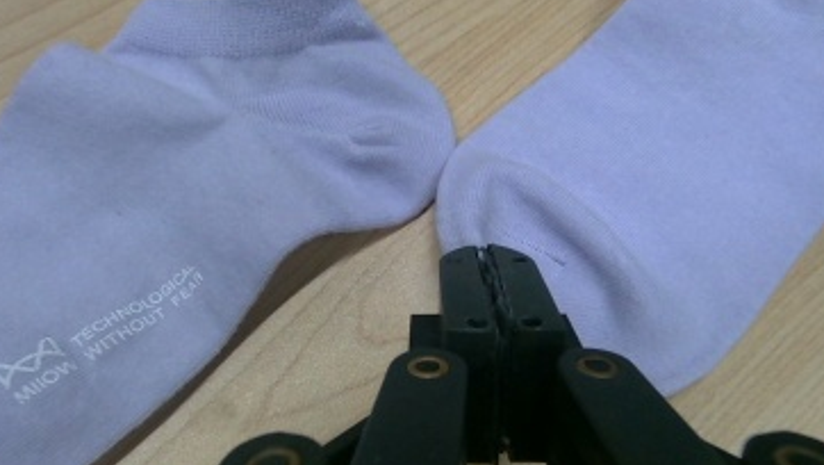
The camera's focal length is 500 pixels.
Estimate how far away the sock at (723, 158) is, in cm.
13.3
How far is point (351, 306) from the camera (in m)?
0.12
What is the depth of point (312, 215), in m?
0.12
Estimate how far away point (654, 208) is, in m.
0.12
